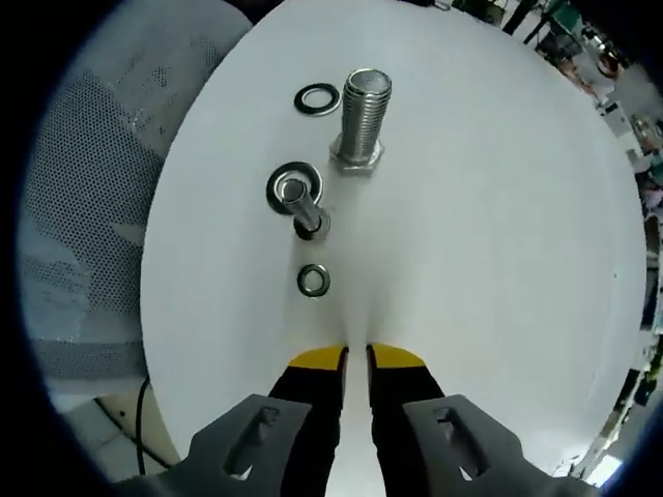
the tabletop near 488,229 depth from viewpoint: 132 millimeters
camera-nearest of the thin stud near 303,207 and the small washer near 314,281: the thin stud
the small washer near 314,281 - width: 19 millimeters
